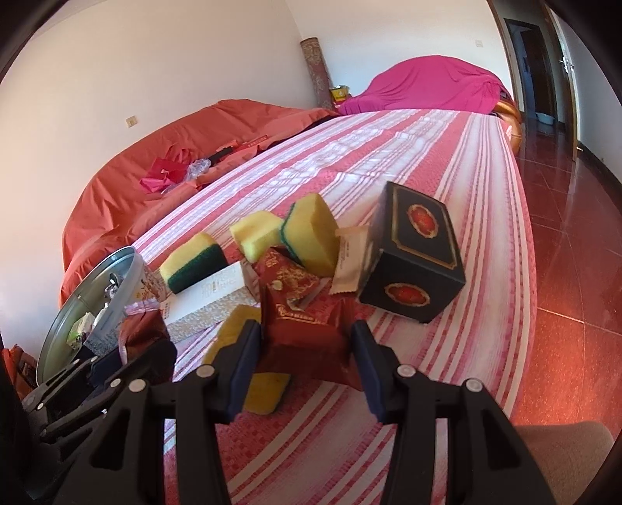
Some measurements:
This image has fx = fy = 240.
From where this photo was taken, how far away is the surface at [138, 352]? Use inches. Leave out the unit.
4.4
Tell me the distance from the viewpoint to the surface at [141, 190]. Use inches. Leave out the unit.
49.3
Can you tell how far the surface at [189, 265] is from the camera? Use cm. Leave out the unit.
21.3
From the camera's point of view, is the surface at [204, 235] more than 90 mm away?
yes
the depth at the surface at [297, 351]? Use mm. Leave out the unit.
107
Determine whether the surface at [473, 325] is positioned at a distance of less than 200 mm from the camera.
yes
